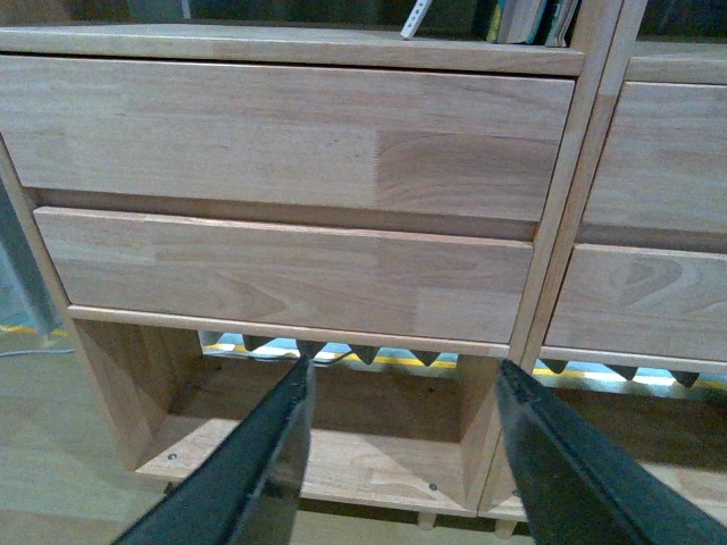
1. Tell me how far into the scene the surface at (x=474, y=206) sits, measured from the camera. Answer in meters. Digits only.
0.434
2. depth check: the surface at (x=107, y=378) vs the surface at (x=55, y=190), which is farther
surface at (x=107, y=378)
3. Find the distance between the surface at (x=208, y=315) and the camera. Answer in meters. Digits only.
0.543
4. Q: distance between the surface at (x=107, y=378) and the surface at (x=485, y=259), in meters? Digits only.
0.559
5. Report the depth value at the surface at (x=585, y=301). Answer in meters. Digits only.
0.482
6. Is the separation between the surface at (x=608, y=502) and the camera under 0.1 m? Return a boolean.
true
